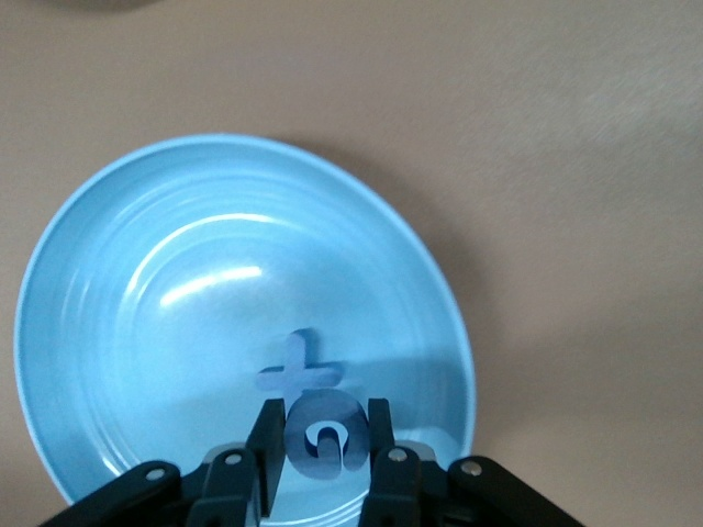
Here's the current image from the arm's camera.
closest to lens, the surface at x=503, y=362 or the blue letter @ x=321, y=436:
blue letter @ x=321, y=436
